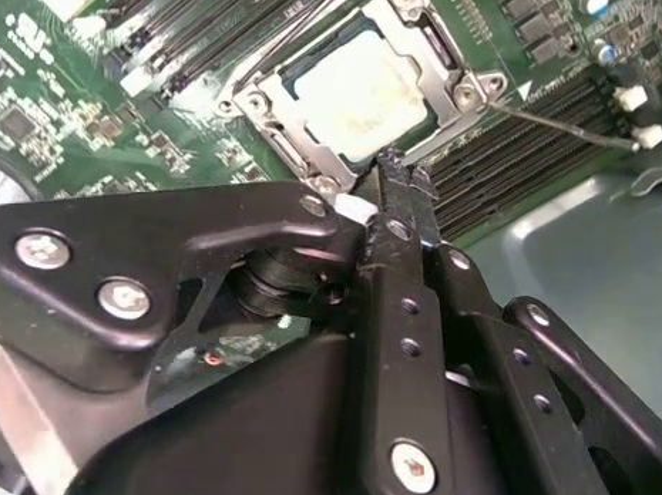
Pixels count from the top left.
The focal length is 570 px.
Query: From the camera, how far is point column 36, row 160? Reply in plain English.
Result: The estimated depth of point column 36, row 160 from the camera is 0.242m.
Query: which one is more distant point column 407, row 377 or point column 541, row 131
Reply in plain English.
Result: Between point column 407, row 377 and point column 541, row 131, the more distant from the lens is point column 541, row 131.
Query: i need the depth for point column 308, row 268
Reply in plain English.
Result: Judging by eye, point column 308, row 268 is 0.109m from the camera.
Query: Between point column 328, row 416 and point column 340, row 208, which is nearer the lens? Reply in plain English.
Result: For point column 340, row 208 versus point column 328, row 416, closer to the camera is point column 328, row 416.
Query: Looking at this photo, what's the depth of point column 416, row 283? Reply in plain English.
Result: In camera coordinates, point column 416, row 283 has a depth of 0.100m.
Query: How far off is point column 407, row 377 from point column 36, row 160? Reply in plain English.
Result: Measured in 3D, the distance from point column 36, row 160 to point column 407, row 377 is 0.221m.
